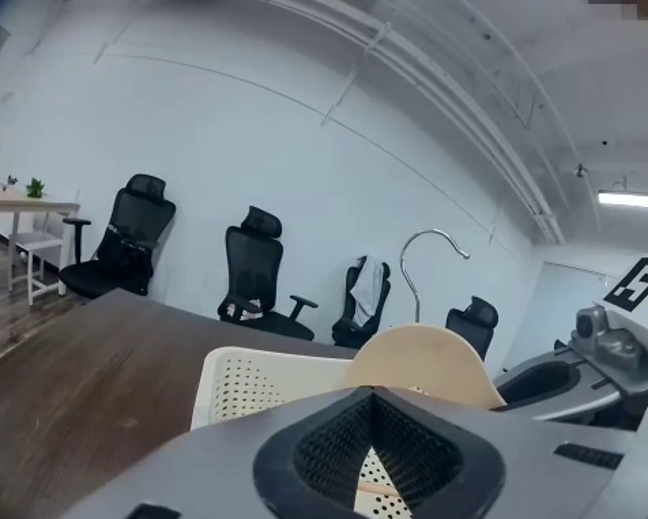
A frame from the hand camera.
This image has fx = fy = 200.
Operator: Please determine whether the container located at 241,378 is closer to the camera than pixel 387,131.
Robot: Yes.
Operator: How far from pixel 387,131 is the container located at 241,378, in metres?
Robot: It comes to 2.248 m.
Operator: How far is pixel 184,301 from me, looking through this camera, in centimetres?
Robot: About 163.7 cm from the camera.
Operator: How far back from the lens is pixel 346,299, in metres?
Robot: Estimated at 1.720 m.
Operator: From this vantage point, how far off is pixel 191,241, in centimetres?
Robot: Somewhere near 161.5 cm.
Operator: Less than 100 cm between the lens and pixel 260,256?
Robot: No.
